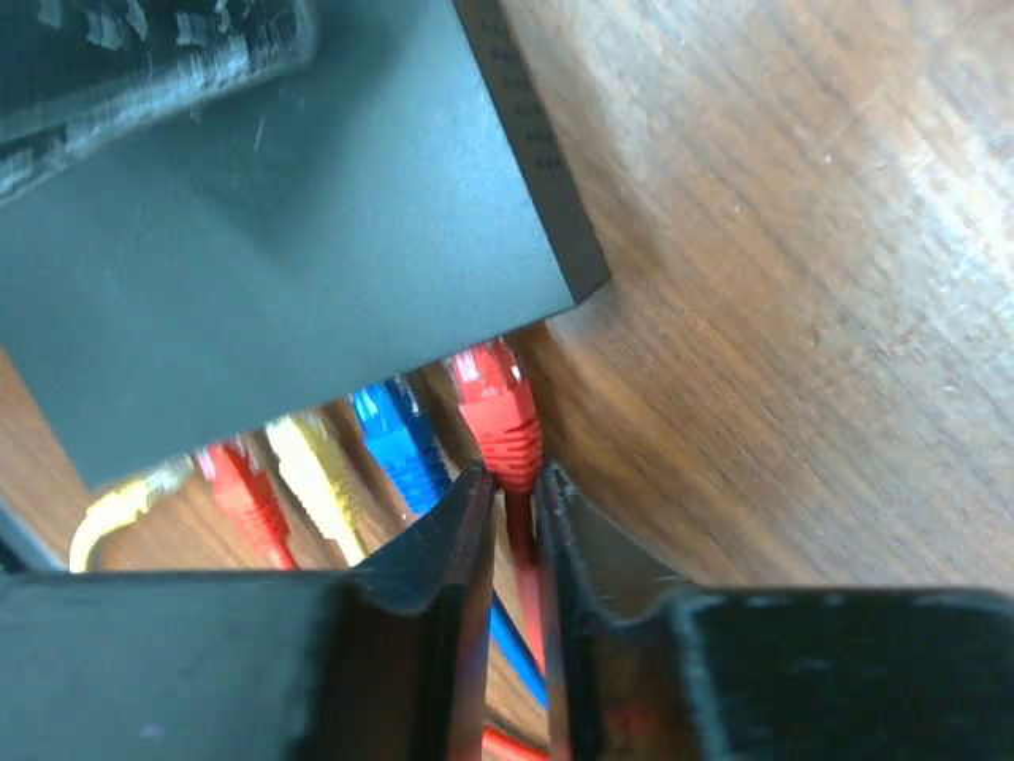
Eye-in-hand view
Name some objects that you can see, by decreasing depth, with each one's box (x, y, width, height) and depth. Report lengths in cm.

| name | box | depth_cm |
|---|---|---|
| yellow ethernet cable | [68, 457, 125, 117] | 20.6 |
| yellow ethernet cable | [265, 411, 101, 157] | 15.2 |
| blue ethernet cable | [350, 377, 198, 332] | 14.0 |
| black plastic device | [0, 0, 608, 487] | 10.8 |

